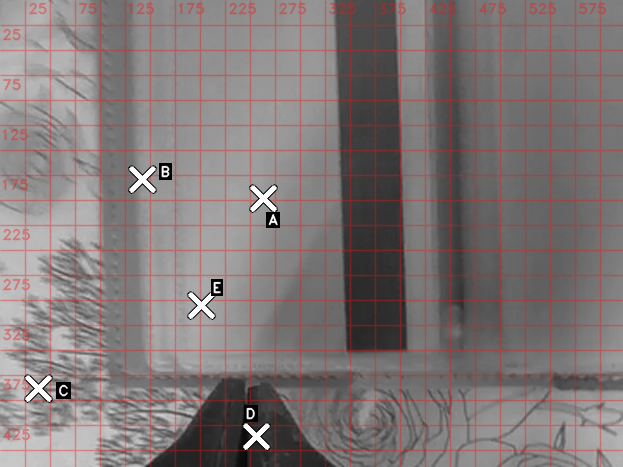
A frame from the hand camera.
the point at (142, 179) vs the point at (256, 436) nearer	the point at (256, 436)
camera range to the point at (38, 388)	7.2 in
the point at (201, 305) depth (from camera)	6.9 in
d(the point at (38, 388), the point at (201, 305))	1.9 in
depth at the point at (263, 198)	6.9 in
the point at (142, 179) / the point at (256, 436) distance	3.5 in
